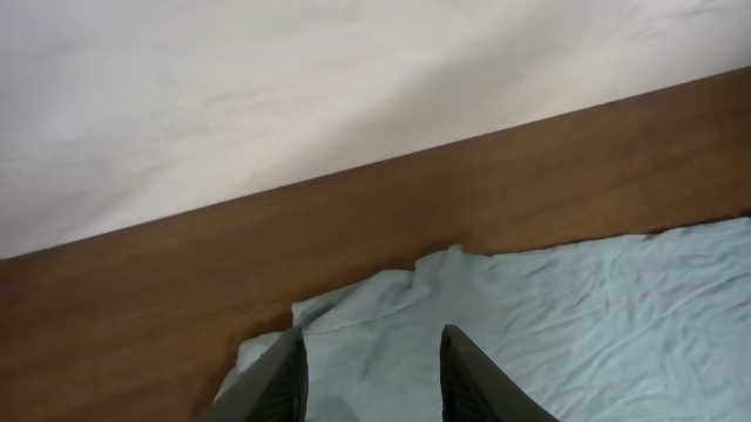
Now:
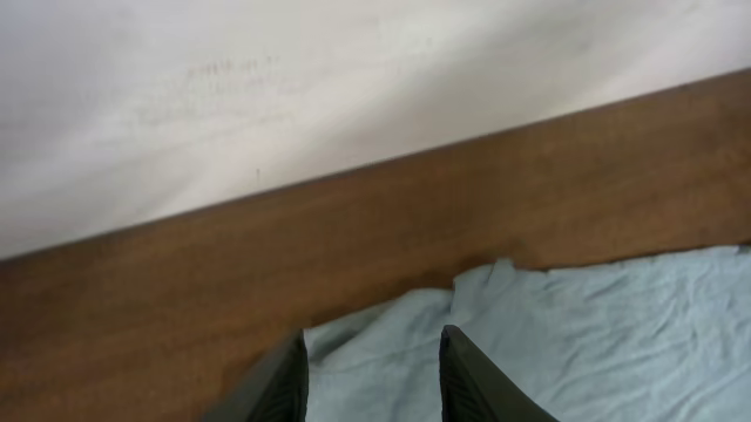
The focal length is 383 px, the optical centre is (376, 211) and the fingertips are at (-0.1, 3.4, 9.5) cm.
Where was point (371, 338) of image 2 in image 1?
[347, 308]
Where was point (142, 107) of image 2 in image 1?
[169, 126]
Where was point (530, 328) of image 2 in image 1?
[477, 300]
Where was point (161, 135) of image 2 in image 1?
[178, 147]
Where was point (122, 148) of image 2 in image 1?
[148, 157]
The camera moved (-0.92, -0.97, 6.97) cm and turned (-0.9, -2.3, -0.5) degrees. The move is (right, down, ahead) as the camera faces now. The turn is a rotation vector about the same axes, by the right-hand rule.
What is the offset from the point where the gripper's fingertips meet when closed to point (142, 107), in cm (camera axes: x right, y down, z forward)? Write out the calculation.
Match in image 1: (169, 126)
Lens distortion: small
Corrected for the turn = (169, 126) rotated by (0.9, 2.3, 0.5) degrees = (189, 120)
Parallax in x = 189 - 142 = 47 px
Pixels from centre = 189 - 376 = -187 px
Depth = (focal length * move right - pixels from centre * move ahead) / parallax = (383 * (-0.92) - (-187) * 6.97) / 47 = (-352.36 - (-1303.39)) / 47 = 951.03 / 47 = 20.2 cm
Right of the camera ~ -12.5 cm
Down from the camera ~ -5.6 cm
From the fingertips = (right, down, depth) - fingertips = (-12.5, -5.6, 20.2) - (-0.1, 3.4, 9.5) = (-12.4, -9.0, 10.7) cm
If I closed now, would that point be between the fingertips? no
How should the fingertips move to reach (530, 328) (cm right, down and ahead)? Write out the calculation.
Match in image 1: (477, 300)
Lens distortion: small
Corrected for the turn = (477, 300) rotated by (0.9, 2.3, 0.5) degrees = (492, 296)
Parallax in x = 492 - 530 = -38 px
Pixels from centre = 492 - 376 = 116 px
Depth = (focal length * move right - pixels from centre * move ahead) / parallax = (383 * (-0.92) - 116 * 6.97) / (-38) = (-352.36 - 808.52) / (-38) = -1160.88 / (-38) = 30.5 cm
Right of the camera ~ 12.4 cm
Down from the camera ~ 9.4 cm
From the fingertips = (right, down, depth) - fingertips = (12.4, 9.4, 30.5) - (-0.1, 3.4, 9.5) = (12.5, 6.0, 21.0) cm
If I closed now, would that point be between the fingertips? no
